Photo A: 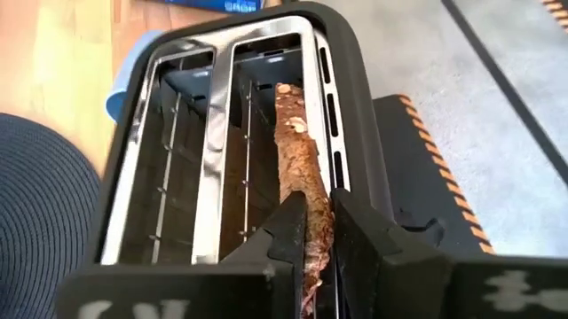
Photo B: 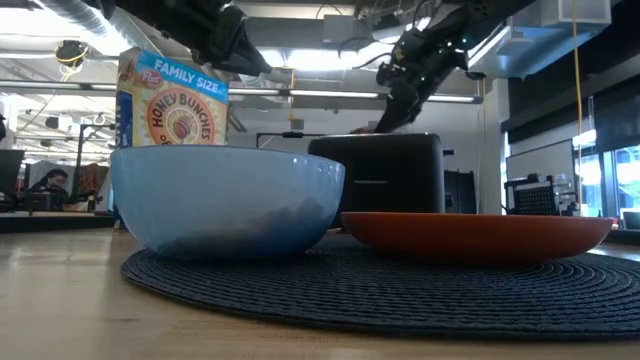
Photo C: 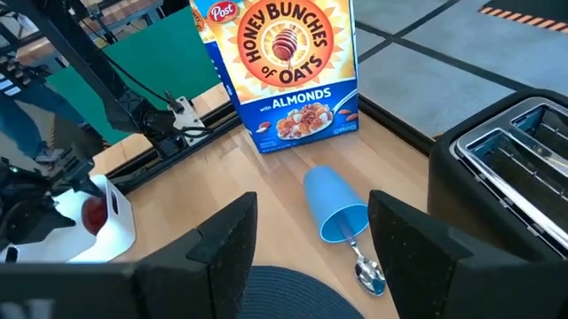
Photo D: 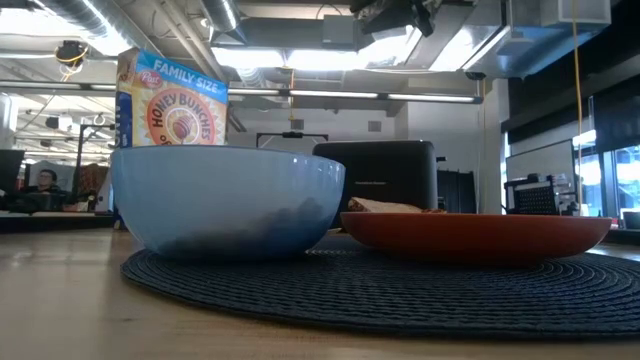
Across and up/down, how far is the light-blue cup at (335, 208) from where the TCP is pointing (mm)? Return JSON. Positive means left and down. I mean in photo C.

{"left_mm": -58, "down_mm": 138}

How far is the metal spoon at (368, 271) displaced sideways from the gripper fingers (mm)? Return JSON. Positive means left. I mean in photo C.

{"left_mm": -102}

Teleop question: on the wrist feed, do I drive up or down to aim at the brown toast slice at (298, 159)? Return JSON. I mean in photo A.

{"value": "up"}

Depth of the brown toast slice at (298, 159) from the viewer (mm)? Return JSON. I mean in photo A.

{"value_mm": 115}

